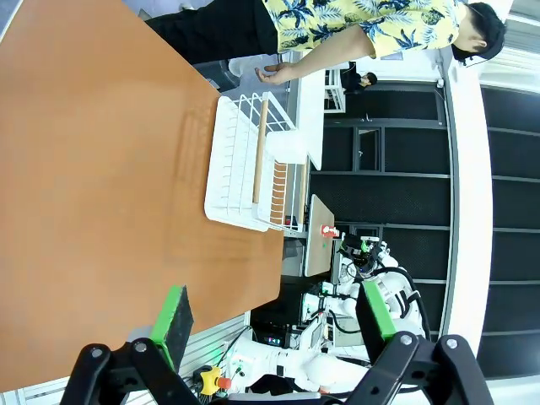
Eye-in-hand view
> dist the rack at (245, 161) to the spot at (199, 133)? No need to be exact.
0.2 m.
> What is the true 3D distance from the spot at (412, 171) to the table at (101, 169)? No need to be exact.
5.2 m.
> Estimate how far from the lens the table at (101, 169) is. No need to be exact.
0.4 m.
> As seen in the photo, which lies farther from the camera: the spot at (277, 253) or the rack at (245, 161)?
The spot at (277, 253).
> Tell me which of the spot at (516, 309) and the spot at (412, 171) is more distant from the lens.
The spot at (412, 171).
